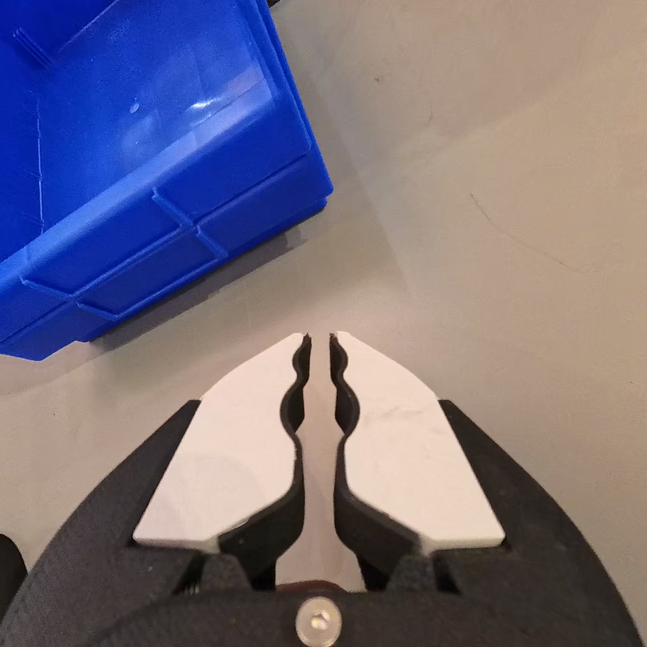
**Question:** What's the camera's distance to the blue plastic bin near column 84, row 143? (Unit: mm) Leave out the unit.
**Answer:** 280

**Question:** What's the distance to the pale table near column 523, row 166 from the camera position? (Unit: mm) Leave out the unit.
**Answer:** 180

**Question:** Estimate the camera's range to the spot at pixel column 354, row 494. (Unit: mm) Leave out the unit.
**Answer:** 67

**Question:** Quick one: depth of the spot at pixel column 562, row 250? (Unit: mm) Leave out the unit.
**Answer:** 160

